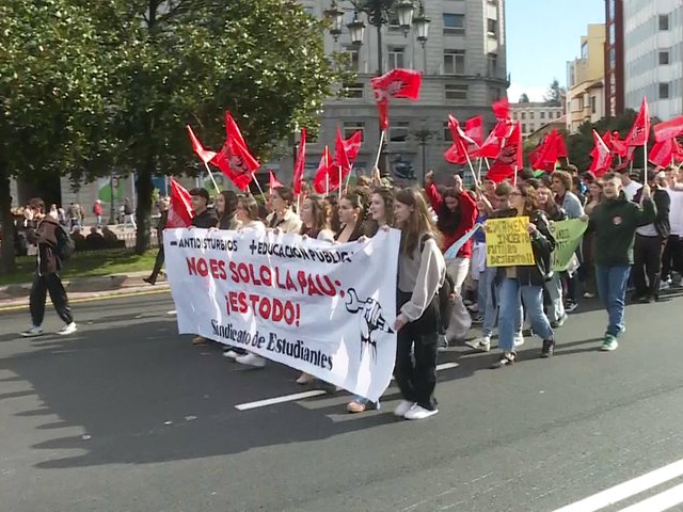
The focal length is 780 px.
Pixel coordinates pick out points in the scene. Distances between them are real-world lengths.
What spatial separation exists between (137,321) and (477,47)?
190ft

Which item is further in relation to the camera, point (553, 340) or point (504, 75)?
point (504, 75)

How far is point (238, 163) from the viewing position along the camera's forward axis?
1090 centimetres

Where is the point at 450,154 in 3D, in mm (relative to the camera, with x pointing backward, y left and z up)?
(-12458, -1751, 1631)

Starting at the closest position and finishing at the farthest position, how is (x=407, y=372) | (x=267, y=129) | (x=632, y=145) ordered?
(x=407, y=372) < (x=632, y=145) < (x=267, y=129)

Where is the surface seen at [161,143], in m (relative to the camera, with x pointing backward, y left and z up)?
(-16.70, 3.83, 2.40)

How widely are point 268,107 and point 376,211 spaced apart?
488 inches

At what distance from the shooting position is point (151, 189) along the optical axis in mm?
20409

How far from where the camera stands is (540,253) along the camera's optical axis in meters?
7.43

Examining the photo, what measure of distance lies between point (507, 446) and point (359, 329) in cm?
155

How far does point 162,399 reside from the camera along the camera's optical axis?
6787 mm

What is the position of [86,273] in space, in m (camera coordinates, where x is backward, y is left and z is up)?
(-15.97, 5.18, -0.36)

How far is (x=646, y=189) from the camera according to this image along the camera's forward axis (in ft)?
28.5

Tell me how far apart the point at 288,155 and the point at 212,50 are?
33.1ft

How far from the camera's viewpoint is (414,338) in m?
5.89

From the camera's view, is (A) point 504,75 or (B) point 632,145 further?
(A) point 504,75

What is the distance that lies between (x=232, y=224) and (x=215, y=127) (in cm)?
954

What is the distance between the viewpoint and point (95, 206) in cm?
4281

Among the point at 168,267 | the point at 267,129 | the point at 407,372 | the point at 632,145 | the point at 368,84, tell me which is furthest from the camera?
the point at 368,84

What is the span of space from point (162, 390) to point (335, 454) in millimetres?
2447

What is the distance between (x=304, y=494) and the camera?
4.55m

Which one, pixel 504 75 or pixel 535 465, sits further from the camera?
pixel 504 75

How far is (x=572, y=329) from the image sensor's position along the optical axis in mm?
9177
